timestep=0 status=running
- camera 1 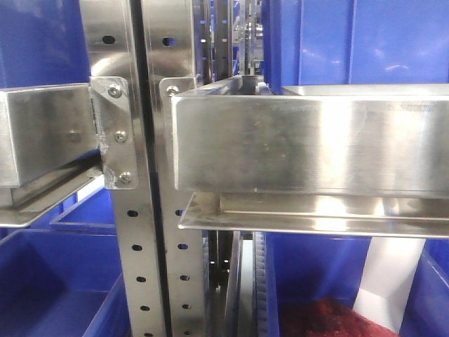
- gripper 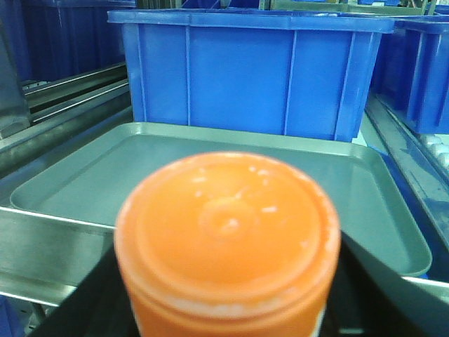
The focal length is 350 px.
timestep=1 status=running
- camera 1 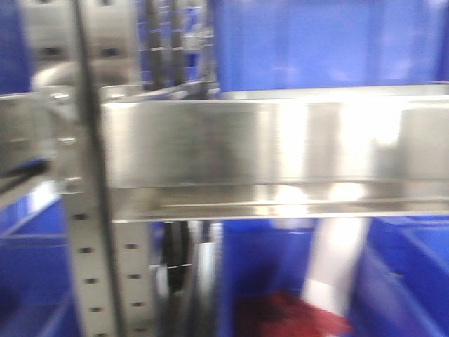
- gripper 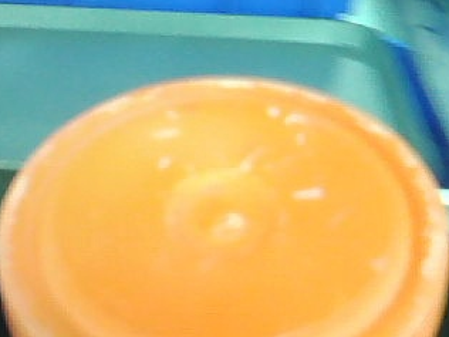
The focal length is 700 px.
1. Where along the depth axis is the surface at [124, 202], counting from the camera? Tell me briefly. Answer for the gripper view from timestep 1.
The surface at [124, 202] sits about 83 mm away.
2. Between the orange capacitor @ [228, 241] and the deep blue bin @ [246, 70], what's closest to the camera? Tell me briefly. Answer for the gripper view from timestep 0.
Closer: the orange capacitor
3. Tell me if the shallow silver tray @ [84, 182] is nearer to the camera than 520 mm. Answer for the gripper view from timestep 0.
yes
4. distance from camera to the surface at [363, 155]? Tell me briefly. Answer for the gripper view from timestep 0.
Close to 439 mm.
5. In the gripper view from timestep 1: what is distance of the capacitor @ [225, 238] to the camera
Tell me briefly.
I'd estimate 79 mm.
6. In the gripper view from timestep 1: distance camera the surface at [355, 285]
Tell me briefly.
Roughly 75 mm from the viewpoint.
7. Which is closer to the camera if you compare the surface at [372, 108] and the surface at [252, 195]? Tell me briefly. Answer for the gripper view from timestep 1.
The nearer one is the surface at [252, 195].
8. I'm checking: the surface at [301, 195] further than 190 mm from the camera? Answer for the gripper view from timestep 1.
no
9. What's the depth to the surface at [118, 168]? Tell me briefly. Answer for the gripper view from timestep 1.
Its depth is about 87 mm.
